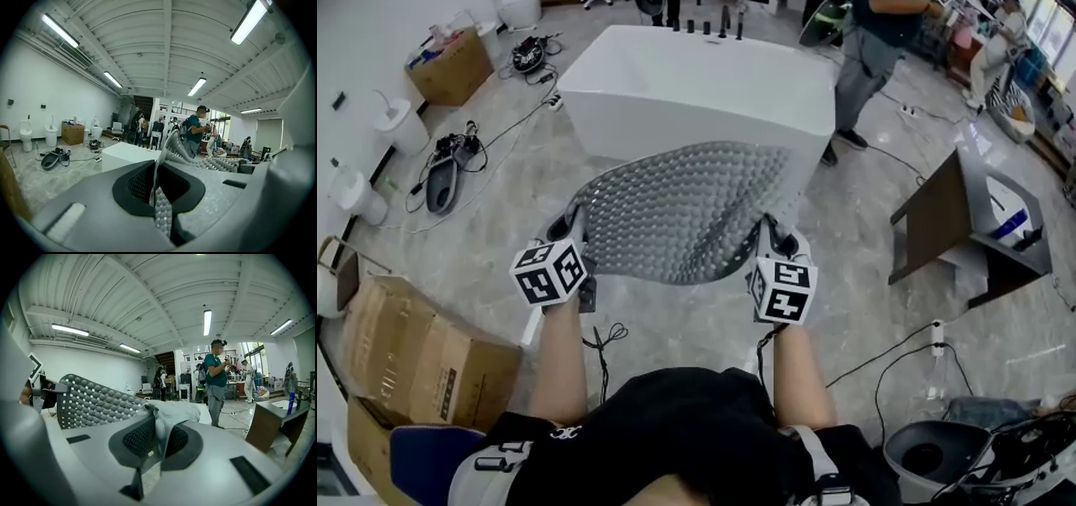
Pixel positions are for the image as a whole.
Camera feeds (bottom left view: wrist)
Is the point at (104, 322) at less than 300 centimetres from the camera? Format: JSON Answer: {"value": true}
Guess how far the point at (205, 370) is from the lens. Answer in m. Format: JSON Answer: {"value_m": 1.155}
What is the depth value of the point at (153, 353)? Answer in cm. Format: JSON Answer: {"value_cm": 430.4}
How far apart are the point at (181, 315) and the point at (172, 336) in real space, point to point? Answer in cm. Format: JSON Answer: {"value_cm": 121.0}
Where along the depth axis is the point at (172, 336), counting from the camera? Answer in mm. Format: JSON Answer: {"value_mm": 2873}
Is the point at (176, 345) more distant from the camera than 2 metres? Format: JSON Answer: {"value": true}
